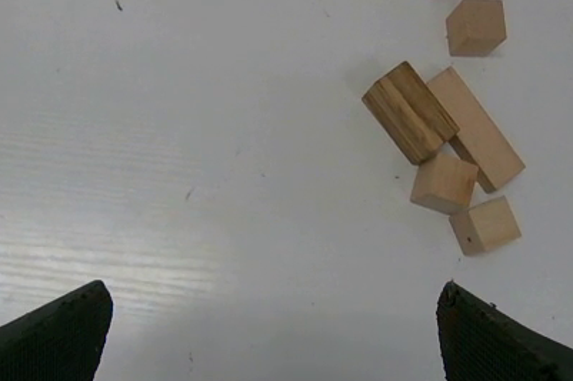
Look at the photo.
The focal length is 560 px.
If this photo were rotated 180 degrees, would the small tan cube at (x=443, y=186) end up right of centre?
=> No.
Rotating the image by a full turn, which half holds the small tan cube at (x=443, y=186), left or right?
=> Right.
